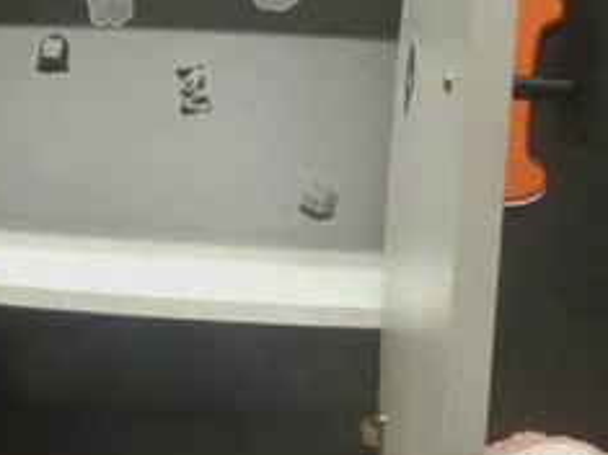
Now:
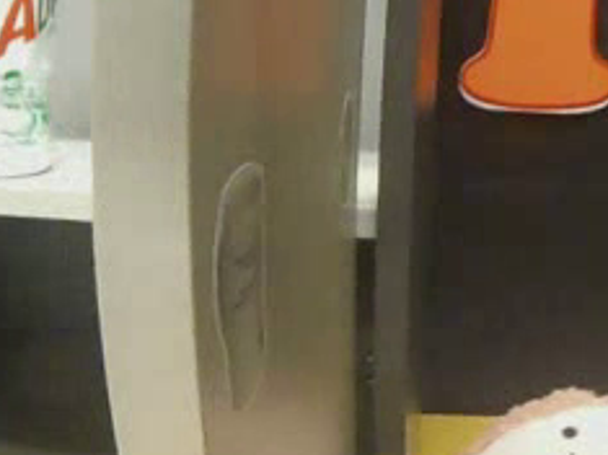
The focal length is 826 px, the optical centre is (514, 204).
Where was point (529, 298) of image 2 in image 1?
hidden
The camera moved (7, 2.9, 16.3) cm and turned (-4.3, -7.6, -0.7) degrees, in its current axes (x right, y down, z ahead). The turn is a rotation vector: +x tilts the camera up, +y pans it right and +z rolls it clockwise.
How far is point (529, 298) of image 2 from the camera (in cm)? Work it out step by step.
Same point in image 1: hidden, so can't triangulate
Depth by eye: about 88.8 cm
